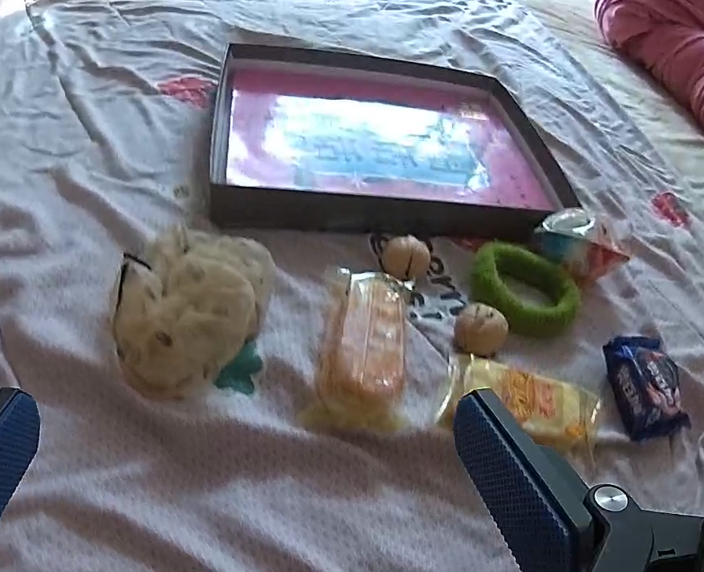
(1) How far away from the viewer does point (523, 275) sit? (in centimetres)
Solution: 34.8 centimeters
(2) Give an estimate of the distance between point (523, 275) and point (624, 412). (in centimetres)
Solution: 12.3 centimeters
(3) Can you estimate how far point (609, 191) is from point (387, 93)? (in centimetres)
Solution: 25.6 centimeters
(4) Compare point (229, 439) with point (609, 191): which one is closer to the camera?
Solution: Point (229, 439)
(5) What is the depth value of point (624, 412)? (in centimetres)
Solution: 28.1 centimeters
(6) How far is point (373, 308) from point (229, 439)? (in centimetres)
Solution: 10.4 centimeters
